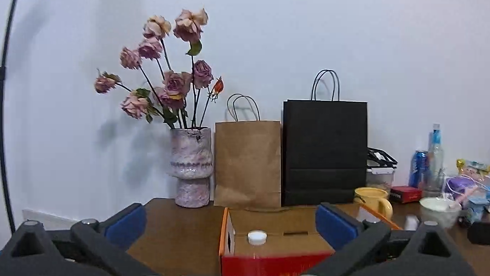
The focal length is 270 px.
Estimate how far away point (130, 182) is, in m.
0.925
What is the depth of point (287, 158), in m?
0.760
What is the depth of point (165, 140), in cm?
90.1
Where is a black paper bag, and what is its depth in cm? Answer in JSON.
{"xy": [325, 135], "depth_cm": 74.3}
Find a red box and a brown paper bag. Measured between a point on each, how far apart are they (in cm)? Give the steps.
Red box: pixel (398, 193), depth ≈ 75.6 cm
Brown paper bag: pixel (247, 148), depth ≈ 81.5 cm
Offset in the image plane ≈ 53.3 cm
Depth offset = 81.5 - 75.6 = 5.9 cm
Distance = √(offset in the image plane² + depth offset²) = √(53.3² + 5.9²) = 53.6 cm
